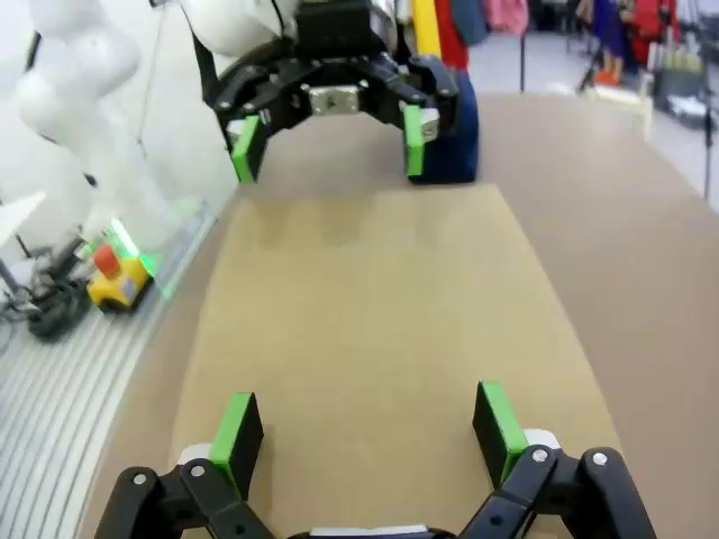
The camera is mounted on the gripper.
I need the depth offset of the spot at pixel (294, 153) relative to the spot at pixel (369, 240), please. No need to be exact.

34 cm

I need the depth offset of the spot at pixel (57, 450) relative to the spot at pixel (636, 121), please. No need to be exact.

-144 cm

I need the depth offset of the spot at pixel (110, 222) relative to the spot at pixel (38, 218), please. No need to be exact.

-122 cm

